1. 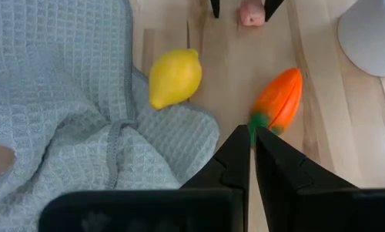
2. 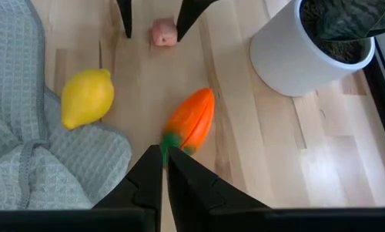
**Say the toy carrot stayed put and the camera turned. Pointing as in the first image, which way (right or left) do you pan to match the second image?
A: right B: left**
A

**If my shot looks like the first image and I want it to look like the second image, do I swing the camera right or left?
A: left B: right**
B

